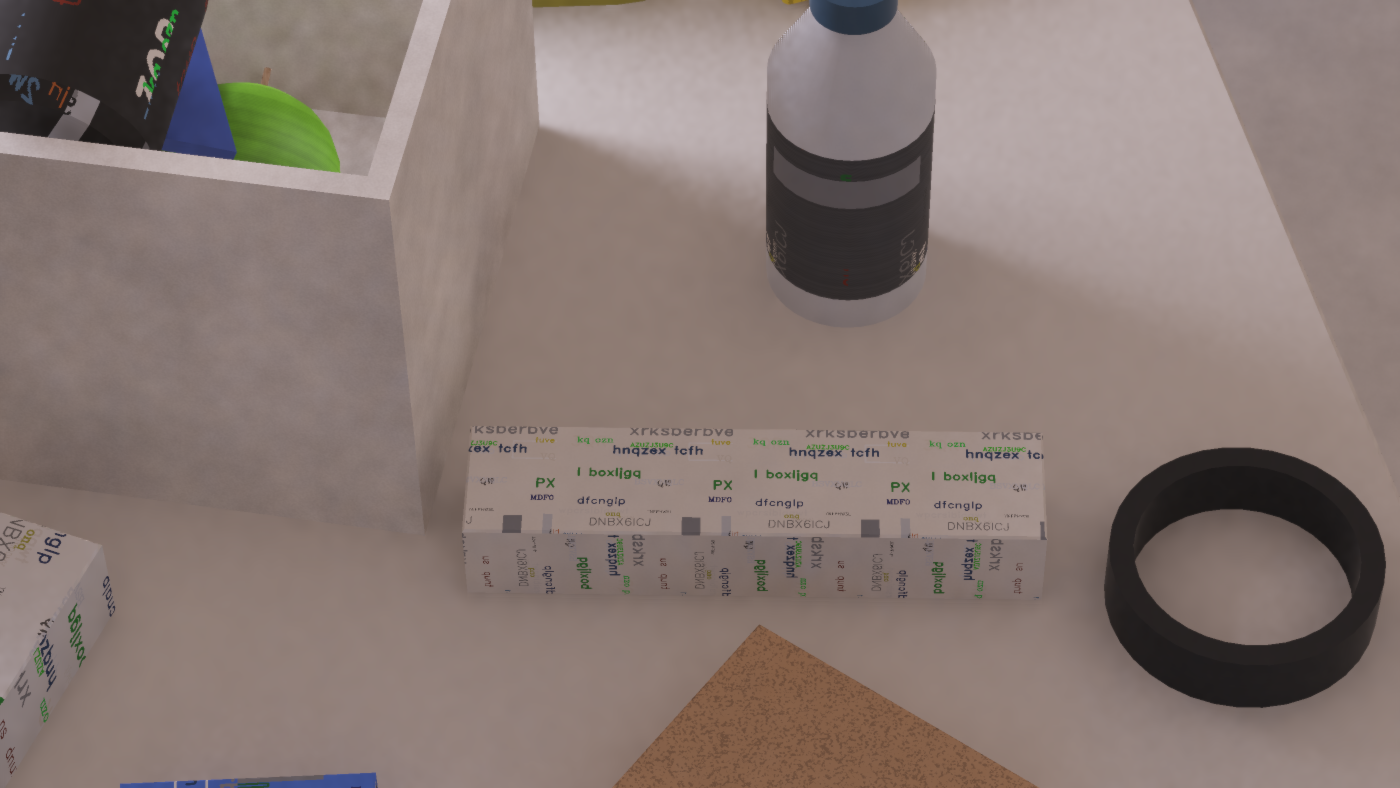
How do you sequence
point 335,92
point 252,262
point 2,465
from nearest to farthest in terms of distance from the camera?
point 252,262
point 2,465
point 335,92

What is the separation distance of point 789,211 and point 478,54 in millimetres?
125

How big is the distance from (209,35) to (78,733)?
295 millimetres

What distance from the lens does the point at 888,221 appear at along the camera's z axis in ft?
4.39

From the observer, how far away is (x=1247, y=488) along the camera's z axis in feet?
4.30

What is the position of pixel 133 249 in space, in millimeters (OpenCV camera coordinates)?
(-182, -47, 1226)

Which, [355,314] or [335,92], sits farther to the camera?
[335,92]

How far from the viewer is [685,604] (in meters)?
1.30

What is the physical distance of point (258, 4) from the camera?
1.41m

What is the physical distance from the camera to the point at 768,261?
1383 millimetres

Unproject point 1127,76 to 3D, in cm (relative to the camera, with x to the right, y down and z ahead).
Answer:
(16.3, -12.1, 145.6)

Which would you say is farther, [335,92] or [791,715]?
[335,92]

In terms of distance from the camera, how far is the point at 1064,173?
1424mm

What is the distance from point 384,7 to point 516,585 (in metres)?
0.24

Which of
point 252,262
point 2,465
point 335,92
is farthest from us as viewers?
point 335,92

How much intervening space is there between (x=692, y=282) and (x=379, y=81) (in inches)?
5.70

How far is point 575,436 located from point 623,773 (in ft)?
0.40

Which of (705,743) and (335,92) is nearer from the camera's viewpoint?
(705,743)

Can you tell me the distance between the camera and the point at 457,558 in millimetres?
1310

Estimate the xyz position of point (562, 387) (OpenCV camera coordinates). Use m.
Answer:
(-0.049, -0.002, 1.359)

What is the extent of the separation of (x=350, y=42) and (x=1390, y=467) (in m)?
1.02

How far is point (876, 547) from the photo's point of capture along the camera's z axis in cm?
127.5

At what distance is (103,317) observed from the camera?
49.44 inches
